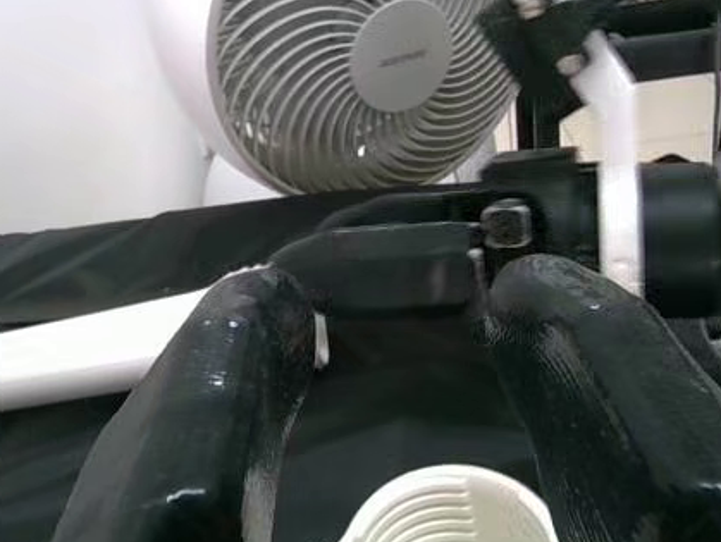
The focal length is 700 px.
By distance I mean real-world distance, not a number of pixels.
how far between pixel 702,262 and pixel 167,394
Roughly 17.7 cm.

Give me the depth of pixel 441,88.
Roughly 46.1 cm from the viewpoint.

Less than 30 cm between the lens and pixel 449,174?
No

depth check: pixel 167,394 beyond pixel 670,246?
No

Pixel 702,262 vs pixel 560,489: is the first one farther from the camera?
Yes

need distance pixel 670,246 to pixel 560,489
About 13.7 cm apart.

Looking at this photo, what's the depth of pixel 491,90?
About 48.7 cm from the camera.

